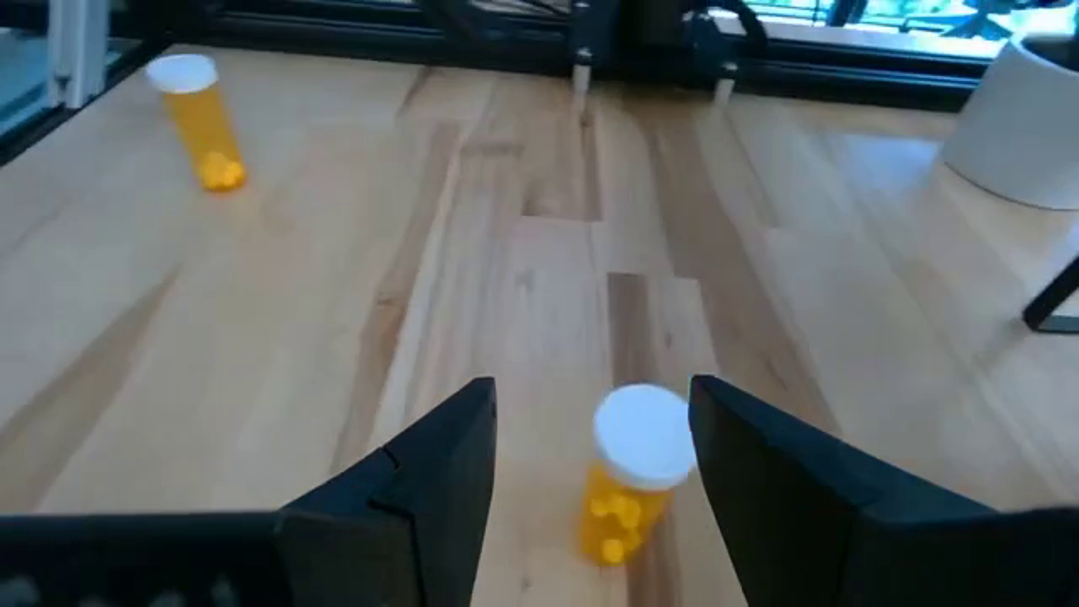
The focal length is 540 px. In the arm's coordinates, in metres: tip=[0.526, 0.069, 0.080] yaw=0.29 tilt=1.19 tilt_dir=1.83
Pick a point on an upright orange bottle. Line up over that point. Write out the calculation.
Upright orange bottle: pixel (633, 472)
Spot straight below the gripper: (566, 567)
Gap right in the picture ≈ 0.010 m
Gap up in the picture ≈ -0.002 m
Picture right, in the arm's axes = (cos(yaw), sin(yaw)) = (cos(0.29), sin(0.29)) = (0.958, 0.286)
Picture up, in the arm's axes = (-sin(yaw), cos(yaw)) = (-0.286, 0.958)
Move = gap right · picture right + gap up · picture up = 0.010 · (0.958, 0.286) + (-0.002) · (-0.286, 0.958) = (0.010, 0.001) m
Target = tip + move = (0.526, 0.069) + (0.010, 0.001) = (0.536, 0.070) m
Distance to move = √(0.010² + 0.001²) = 0.010 m
Lined up before moving (within 0.02 m)? 0.010 < 0.02, so yes
